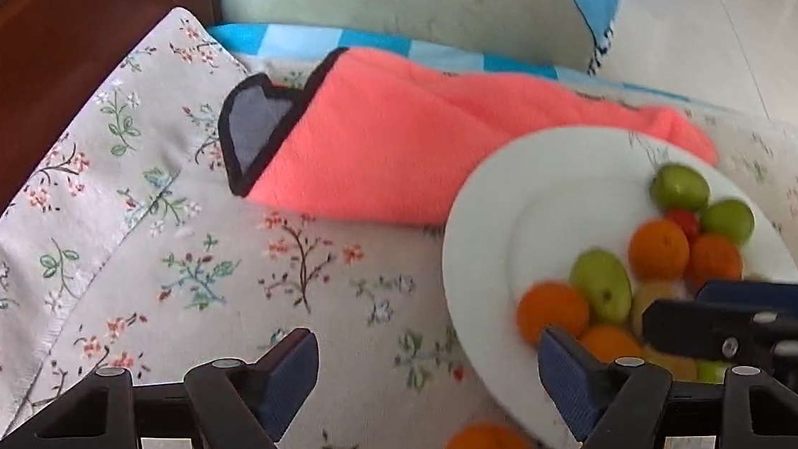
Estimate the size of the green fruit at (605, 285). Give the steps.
Physical size ~ 3.4 cm
Edges: (581, 254), (628, 315)
Size in pixels = sqrt((628 - 581)**2 + (315 - 254)**2) = 77 px
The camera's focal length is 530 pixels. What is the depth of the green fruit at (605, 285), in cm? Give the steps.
Depth = focal length * physical size / size in pixels = 530 * 3.4 / 77 = 23.4 cm
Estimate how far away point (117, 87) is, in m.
0.271
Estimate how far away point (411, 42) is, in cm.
40.4
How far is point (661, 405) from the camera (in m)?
0.081
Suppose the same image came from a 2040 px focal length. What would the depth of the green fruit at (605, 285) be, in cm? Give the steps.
Depth = focal length * physical size / size in pixels = 2040 * 3.4 / 77 = 90.1 cm
